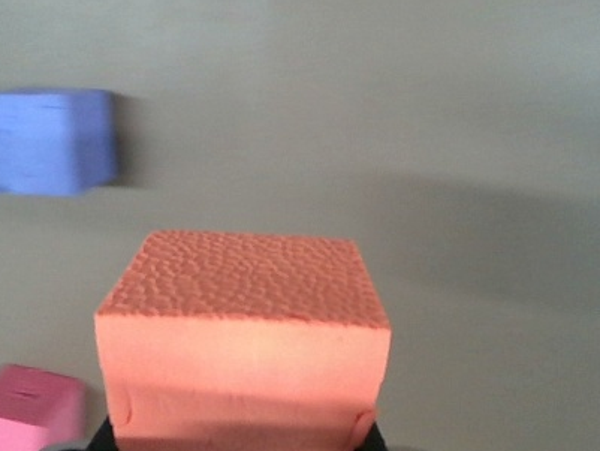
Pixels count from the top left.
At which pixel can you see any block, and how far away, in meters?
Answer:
(240, 390), 0.116 metres
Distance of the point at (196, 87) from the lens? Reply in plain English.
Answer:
The depth is 0.367 metres.
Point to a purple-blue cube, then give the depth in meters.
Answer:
(39, 143), 0.325 metres
